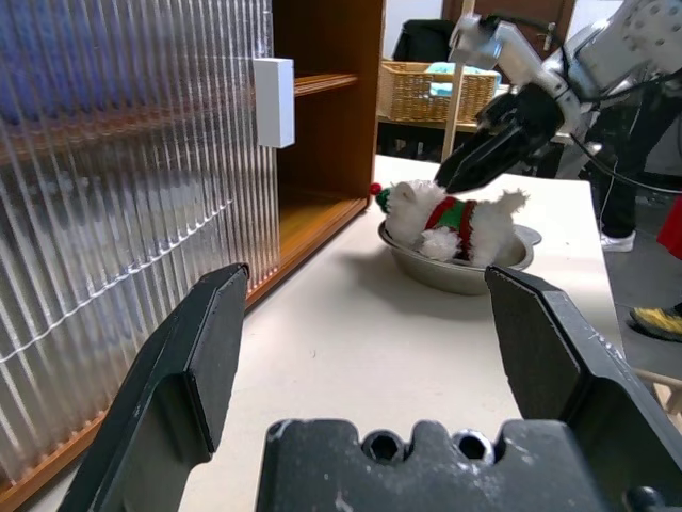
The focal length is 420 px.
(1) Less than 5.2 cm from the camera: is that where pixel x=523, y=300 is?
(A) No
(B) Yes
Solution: A
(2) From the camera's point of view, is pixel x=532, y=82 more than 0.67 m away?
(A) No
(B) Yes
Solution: A
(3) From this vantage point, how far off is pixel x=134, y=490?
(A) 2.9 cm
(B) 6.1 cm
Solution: B
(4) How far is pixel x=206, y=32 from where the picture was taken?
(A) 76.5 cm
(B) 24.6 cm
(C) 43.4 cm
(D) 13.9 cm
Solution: B
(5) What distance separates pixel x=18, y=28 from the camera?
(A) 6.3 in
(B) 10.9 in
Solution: A
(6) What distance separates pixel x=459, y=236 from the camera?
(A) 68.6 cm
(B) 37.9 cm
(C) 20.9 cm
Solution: B
